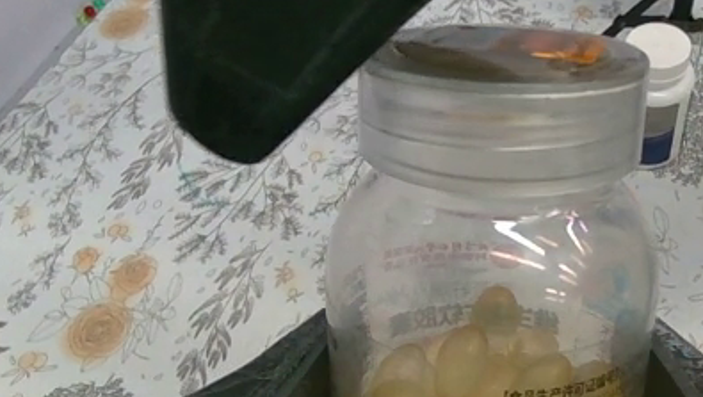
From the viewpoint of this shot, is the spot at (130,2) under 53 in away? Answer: yes
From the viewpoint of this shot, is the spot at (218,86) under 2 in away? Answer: no
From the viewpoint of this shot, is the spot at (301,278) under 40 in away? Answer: yes
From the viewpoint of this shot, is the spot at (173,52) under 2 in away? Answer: no
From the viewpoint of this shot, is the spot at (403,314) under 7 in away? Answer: yes
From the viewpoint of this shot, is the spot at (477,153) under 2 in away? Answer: no
